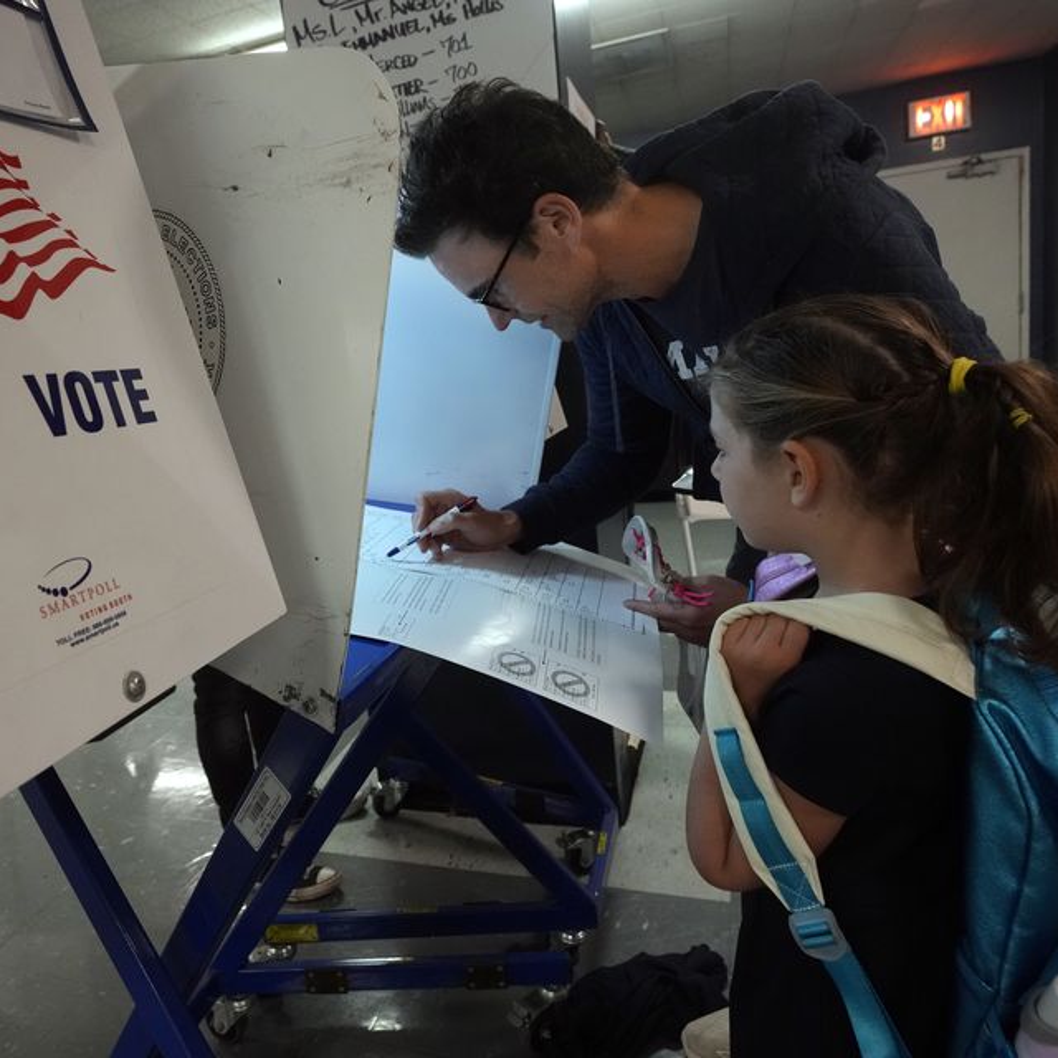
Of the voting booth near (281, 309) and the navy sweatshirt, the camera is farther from the navy sweatshirt.
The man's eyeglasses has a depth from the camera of 133.8 centimetres.
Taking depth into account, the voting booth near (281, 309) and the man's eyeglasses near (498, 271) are 43.1 centimetres apart.
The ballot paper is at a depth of 123.1 centimetres.
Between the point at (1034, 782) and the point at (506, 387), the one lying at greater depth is the point at (506, 387).
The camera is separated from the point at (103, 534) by 79.1 centimetres.
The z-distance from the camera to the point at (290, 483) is 99.1 centimetres.
